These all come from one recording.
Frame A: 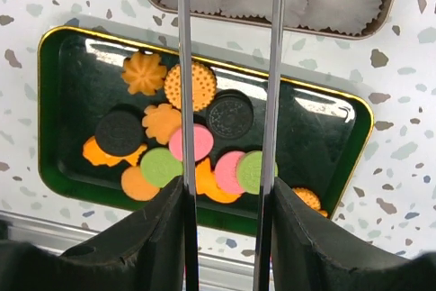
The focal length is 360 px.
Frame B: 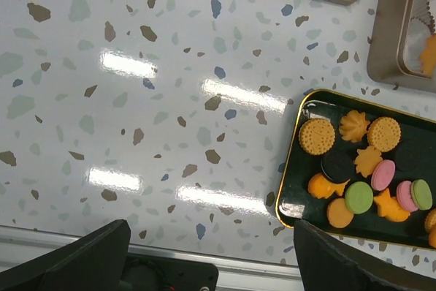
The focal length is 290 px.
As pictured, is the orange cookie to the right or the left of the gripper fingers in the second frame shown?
Right
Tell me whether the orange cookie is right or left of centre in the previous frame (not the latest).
Left
